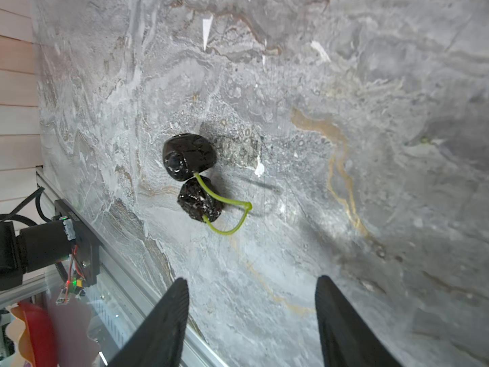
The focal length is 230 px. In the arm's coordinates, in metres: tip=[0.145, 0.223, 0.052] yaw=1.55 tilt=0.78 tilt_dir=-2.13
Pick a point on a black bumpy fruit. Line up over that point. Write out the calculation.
Black bumpy fruit: at (187, 154)
Where the gripper would land: (293, 251)
Gap right in the picture: about -0.060 m
Gap up in the picture: about 0.050 m
Picture right, in the arm's axes = (cos(yaw), sin(yaw)) = (cos(1.55), sin(1.55)) = (0.021, 1.000)
Picture up, in the arm's axes = (-sin(yaw), cos(yaw)) = (-1.000, 0.021)
Move = gap right * picture right + gap up * picture up = -0.060 * (0.021, 1.000) + 0.050 * (-1.000, 0.021) = (-0.051, -0.059) m
Target = tip + move = (0.145, 0.223) + (-0.051, -0.059) = (0.094, 0.164) m
Distance to move = sqrt((-0.051)^2 + (-0.059)^2) = 0.078 m
Lined up to begin with (within 0.02 m)? 0.078 >= 0.02, so no
